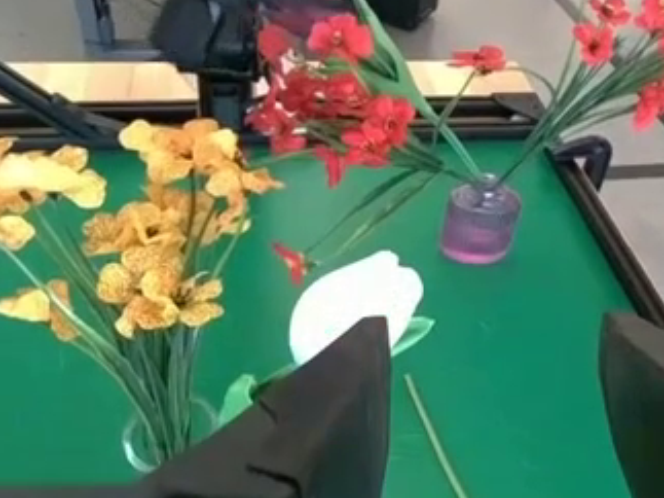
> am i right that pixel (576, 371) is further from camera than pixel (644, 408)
Yes
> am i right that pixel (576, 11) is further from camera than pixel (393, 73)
Yes
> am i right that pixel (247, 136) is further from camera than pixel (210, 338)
Yes
